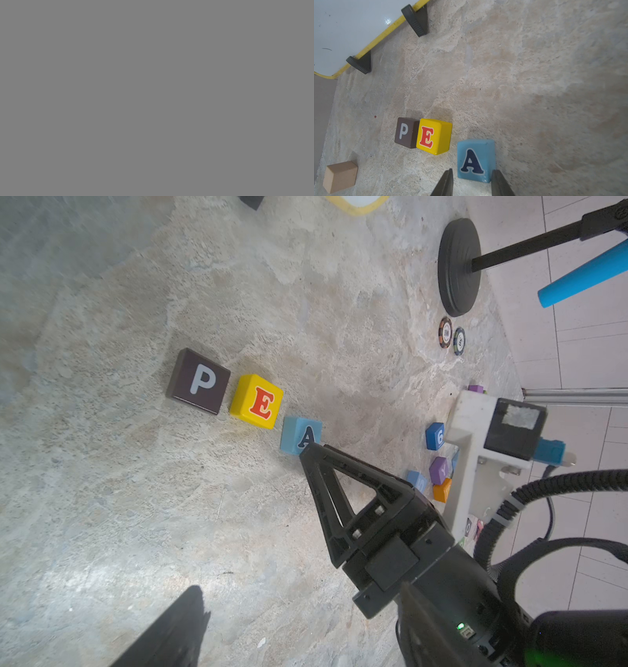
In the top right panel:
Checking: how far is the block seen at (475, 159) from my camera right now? 9.5 cm.
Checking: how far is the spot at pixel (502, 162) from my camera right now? 11.2 cm.
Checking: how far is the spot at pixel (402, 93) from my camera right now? 19.2 cm.
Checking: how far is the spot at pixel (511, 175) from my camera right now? 10.6 cm.
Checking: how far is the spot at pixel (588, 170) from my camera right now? 8.5 cm.
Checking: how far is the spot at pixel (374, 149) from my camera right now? 20.7 cm.
